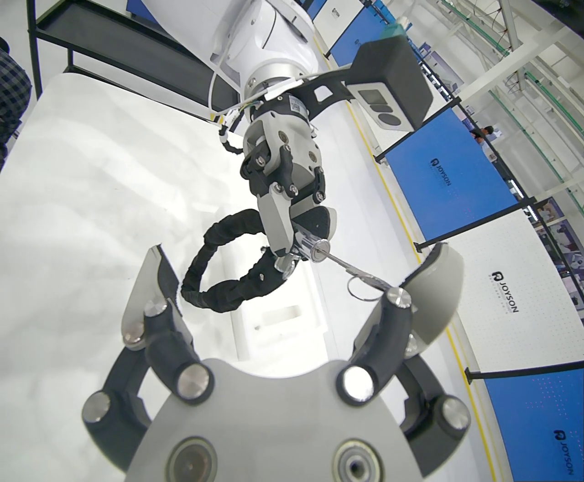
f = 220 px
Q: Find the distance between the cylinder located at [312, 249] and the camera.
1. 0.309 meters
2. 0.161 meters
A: 2. 0.161 meters
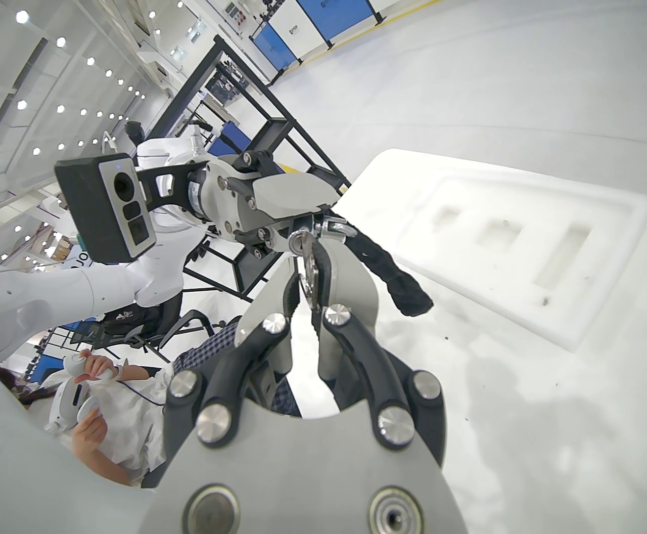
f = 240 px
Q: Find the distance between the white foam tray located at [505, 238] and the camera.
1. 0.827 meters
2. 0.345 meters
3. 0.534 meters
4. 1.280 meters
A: 2. 0.345 meters
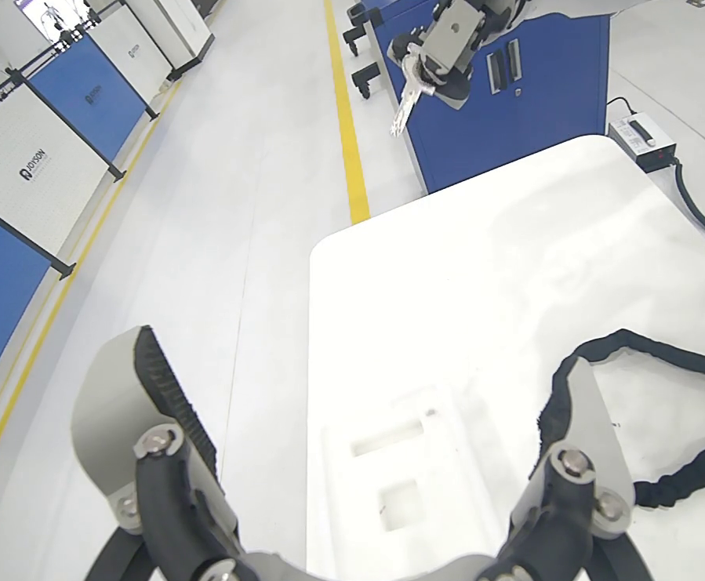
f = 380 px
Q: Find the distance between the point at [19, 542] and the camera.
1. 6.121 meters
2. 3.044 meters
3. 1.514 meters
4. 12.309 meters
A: 3. 1.514 meters
